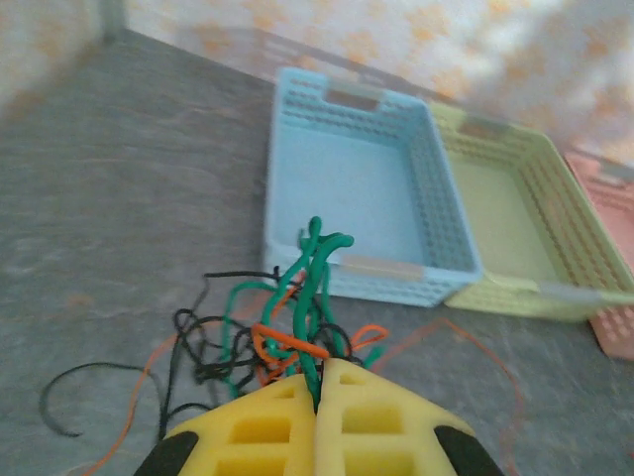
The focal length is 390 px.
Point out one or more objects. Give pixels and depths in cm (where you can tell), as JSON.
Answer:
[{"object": "blue basket", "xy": [367, 283], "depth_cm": 37.7}, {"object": "cables", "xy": [297, 332]}]

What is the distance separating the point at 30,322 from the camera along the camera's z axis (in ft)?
1.03

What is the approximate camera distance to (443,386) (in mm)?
383

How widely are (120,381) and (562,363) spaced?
45.9 centimetres

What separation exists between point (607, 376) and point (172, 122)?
0.61 meters

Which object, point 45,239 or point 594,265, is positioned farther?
point 594,265

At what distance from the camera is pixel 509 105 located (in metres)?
0.57

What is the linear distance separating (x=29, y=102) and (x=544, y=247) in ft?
2.29

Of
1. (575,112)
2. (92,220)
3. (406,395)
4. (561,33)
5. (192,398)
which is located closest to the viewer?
(406,395)

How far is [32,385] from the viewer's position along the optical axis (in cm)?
28.9

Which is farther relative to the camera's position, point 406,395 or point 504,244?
point 504,244

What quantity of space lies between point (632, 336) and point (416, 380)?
0.871 ft

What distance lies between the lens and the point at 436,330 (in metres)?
0.42

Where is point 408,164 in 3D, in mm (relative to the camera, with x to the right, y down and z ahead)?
(136, -106, 550)

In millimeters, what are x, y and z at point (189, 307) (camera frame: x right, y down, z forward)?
(-113, 64, 359)

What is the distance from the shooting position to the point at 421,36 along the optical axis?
0.52 metres

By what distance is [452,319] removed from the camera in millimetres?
435

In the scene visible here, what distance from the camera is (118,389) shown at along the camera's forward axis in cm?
30.4
